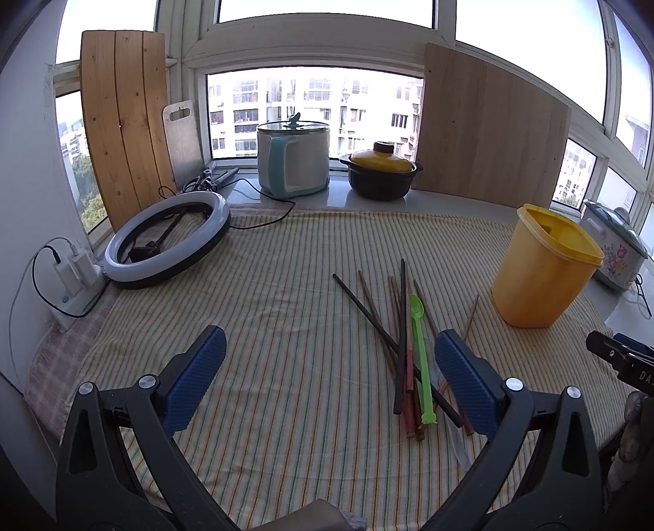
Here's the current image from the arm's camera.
Compute the depth of the green plastic spoon seen at (421,355) in camera coordinates. (in inches) Answer in JSON.
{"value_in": 8.9}
What distance is pixel (363,467) from the camera at, in inches? Answer in JSON.
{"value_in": 6.1}
I'd like the distance from the camera to the striped cloth seen at (286,327). (in inches) Answer in JSON.
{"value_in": 10.6}
Is it pixel (473,312) or the kettle seen at (294,157) that's closer to the camera? Answer in JSON.
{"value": "pixel (473,312)"}
For the yellow-lidded pot seen at (382,171) and pixel (177,266), which is farther from the camera? Answer in JSON.
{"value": "yellow-lidded pot seen at (382,171)"}
Quick one: pixel (361,185) or pixel (266,237), which is farther out from the camera? Answer in JSON.
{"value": "pixel (361,185)"}
Compare the depth of pixel (380,313) and pixel (307,223). Which is farther? Answer in JSON.
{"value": "pixel (307,223)"}
